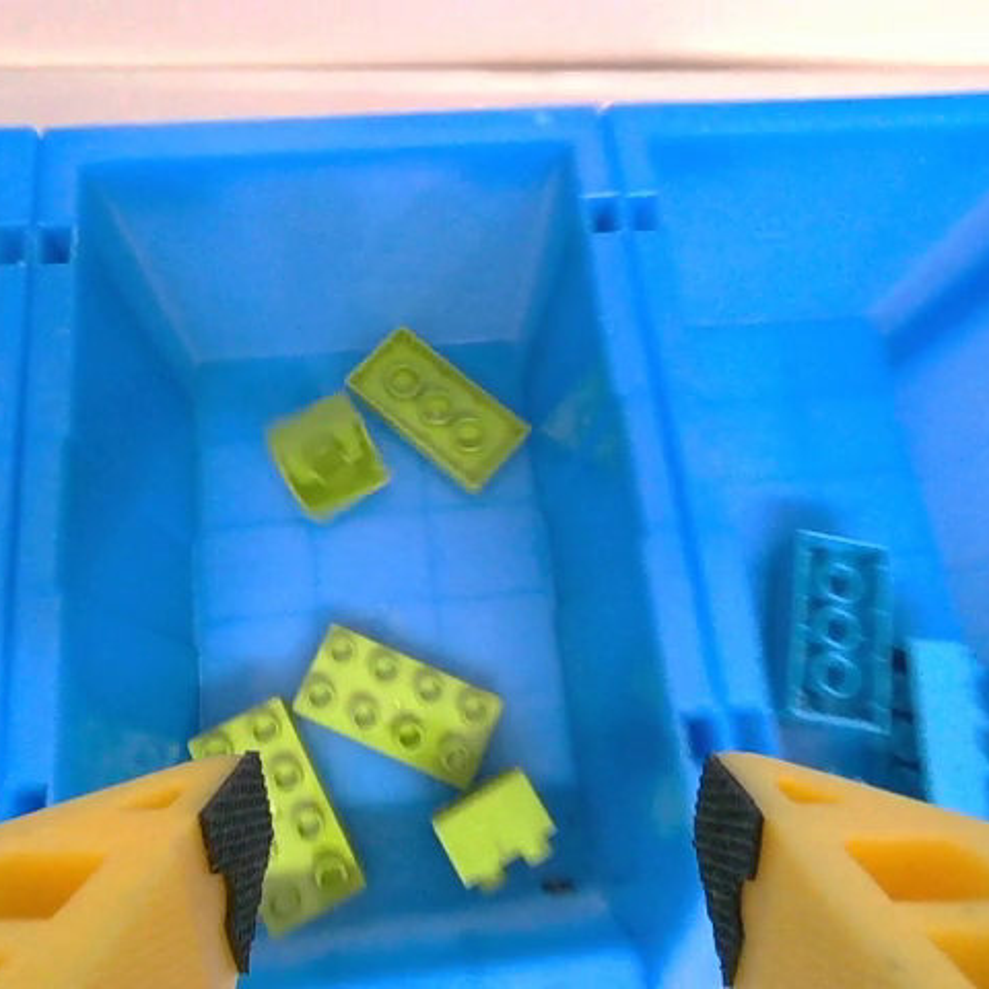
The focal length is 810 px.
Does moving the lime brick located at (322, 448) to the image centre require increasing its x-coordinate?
Yes.
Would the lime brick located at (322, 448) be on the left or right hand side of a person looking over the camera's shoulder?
Left.
